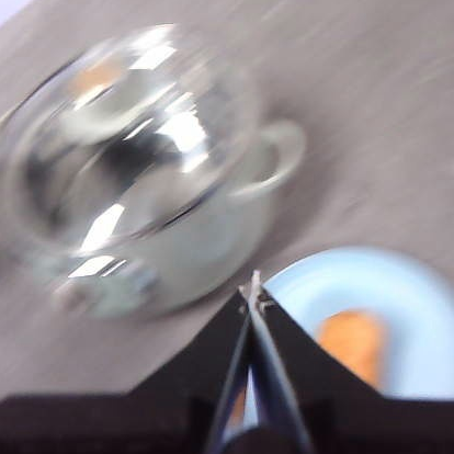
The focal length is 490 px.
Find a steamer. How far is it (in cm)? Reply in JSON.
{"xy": [140, 173], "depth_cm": 55.7}
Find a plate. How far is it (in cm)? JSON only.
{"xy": [440, 327], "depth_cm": 41.3}
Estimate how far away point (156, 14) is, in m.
0.77
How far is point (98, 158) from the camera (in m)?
0.52
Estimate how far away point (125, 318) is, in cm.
47.9
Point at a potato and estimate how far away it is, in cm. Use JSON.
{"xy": [353, 343], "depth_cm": 36.7}
